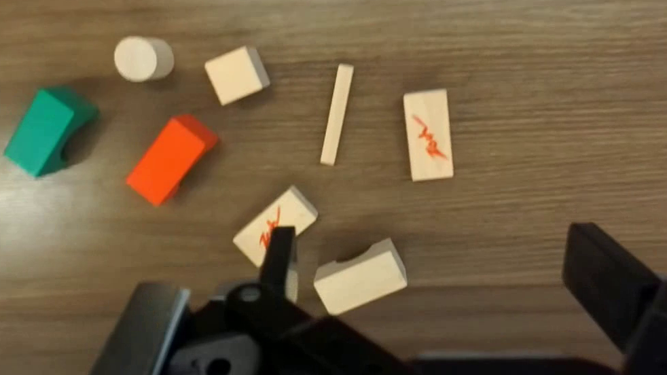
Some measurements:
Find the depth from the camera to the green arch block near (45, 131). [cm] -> 33.1
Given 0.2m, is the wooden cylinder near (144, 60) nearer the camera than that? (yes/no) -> No
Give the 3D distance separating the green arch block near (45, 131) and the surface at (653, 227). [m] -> 0.421
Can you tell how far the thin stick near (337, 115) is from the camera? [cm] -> 34.1
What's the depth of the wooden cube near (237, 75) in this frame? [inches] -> 12.5
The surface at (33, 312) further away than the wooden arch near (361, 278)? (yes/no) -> Yes
